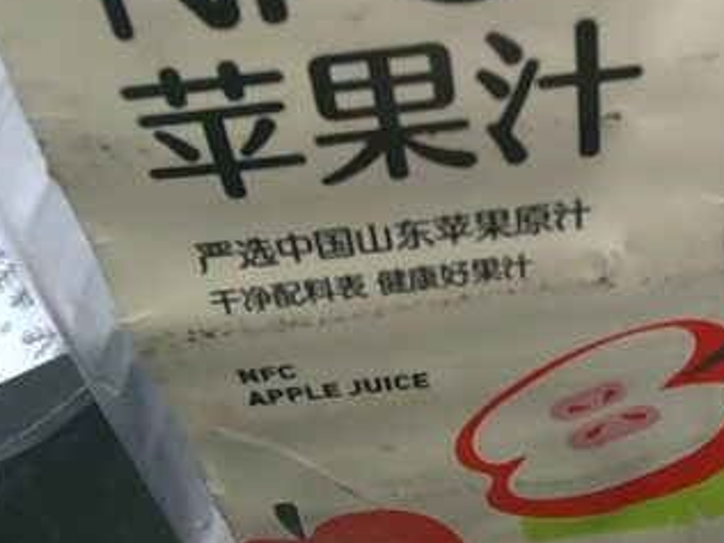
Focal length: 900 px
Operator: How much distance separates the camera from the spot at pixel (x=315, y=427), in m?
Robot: 0.082
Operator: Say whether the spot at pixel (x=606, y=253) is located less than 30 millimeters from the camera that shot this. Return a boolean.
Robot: False
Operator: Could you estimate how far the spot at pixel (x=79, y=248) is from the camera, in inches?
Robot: 2.6
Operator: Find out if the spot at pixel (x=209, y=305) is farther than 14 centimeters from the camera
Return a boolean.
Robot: False
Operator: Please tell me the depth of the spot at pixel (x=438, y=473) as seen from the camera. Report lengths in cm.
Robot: 8.6
